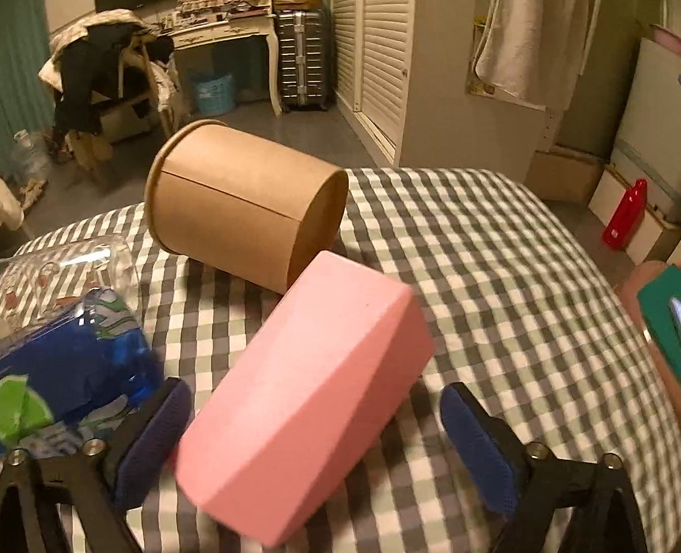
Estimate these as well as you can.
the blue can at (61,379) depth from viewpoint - 7.3 cm
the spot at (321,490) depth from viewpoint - 7.7 cm
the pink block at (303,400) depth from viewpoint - 8.1 cm
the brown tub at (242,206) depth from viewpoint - 12.8 cm
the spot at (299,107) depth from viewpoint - 183.4 cm
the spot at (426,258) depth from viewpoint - 19.7 cm
